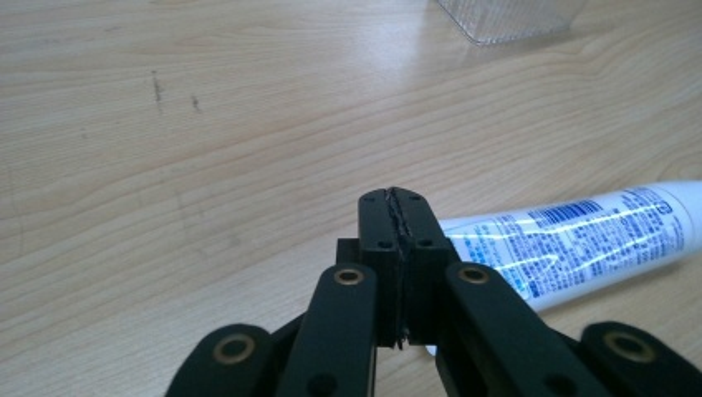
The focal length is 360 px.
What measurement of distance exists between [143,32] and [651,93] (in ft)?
1.236

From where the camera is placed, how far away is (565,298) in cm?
16.0

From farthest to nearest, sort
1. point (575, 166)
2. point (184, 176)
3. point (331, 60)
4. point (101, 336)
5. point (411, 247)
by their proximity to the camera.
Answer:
point (331, 60), point (575, 166), point (184, 176), point (101, 336), point (411, 247)

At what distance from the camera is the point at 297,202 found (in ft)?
0.632

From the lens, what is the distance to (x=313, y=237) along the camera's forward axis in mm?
183

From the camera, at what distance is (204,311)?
15.9 cm

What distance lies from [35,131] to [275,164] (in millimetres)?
139

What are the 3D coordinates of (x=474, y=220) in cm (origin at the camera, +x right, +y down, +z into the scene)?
(6.0, 1.1, 17.5)

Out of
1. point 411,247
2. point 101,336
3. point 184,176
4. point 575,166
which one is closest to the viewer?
point 411,247

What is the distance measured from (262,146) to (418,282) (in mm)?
156

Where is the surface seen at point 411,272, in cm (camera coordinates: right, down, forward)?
(1.3, 1.6, 7.8)

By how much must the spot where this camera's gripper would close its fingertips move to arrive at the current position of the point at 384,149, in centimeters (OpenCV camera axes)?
(1.1, -3.7, 10.3)

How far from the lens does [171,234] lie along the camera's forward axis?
177mm

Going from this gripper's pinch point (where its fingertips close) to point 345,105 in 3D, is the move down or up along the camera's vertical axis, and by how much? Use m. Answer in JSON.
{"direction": "up", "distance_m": 0.068}

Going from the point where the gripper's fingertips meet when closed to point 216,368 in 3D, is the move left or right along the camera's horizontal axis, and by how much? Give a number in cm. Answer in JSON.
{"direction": "left", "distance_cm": 3.0}

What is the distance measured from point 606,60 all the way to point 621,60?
0.52 inches

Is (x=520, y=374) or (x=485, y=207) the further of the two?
(x=485, y=207)

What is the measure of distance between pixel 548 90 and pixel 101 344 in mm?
304

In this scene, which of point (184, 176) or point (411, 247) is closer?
point (411, 247)

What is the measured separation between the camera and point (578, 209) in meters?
0.170

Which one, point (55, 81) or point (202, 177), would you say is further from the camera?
point (55, 81)

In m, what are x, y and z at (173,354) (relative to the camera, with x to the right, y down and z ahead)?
(-0.075, 0.065, 0.149)

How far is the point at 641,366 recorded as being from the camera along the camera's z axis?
0.169 feet

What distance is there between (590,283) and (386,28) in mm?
225

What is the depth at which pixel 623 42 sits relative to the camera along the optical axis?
29.8cm

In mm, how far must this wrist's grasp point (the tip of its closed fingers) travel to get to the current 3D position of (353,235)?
73

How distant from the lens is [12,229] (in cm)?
17.2
